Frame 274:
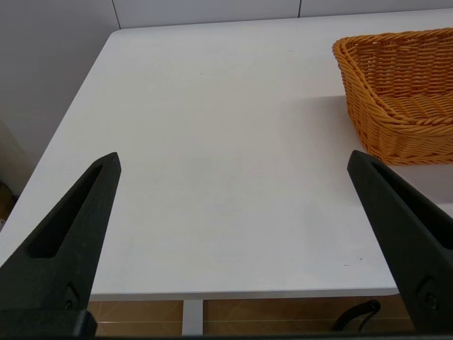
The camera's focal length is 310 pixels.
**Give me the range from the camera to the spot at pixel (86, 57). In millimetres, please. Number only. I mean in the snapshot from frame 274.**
766

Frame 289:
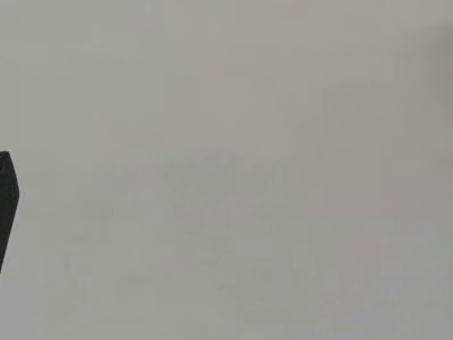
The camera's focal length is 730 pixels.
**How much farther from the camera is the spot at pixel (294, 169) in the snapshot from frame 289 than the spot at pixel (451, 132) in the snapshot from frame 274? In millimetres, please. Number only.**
89

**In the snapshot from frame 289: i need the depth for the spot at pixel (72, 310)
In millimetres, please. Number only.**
333

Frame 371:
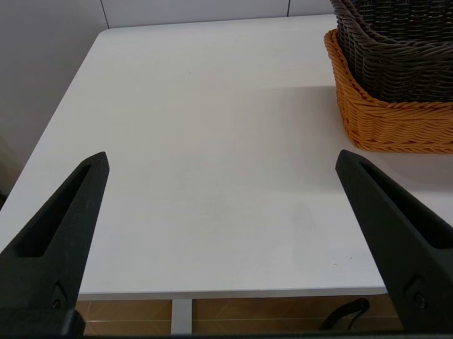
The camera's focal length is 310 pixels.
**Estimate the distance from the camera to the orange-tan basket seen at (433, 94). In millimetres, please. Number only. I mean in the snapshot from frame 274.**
451

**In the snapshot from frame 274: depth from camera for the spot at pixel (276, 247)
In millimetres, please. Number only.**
303

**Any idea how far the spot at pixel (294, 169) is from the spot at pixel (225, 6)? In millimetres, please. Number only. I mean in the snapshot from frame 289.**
166

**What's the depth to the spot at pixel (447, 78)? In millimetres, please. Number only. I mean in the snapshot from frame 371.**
319

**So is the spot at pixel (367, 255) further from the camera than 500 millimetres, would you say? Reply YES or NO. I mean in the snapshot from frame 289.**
NO

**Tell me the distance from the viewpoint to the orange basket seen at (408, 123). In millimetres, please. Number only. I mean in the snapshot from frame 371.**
353

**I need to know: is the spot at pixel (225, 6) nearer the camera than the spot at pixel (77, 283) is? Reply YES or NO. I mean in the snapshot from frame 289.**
NO

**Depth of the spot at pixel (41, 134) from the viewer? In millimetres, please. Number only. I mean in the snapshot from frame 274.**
963

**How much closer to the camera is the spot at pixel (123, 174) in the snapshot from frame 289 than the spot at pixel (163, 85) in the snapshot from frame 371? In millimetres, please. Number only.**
113

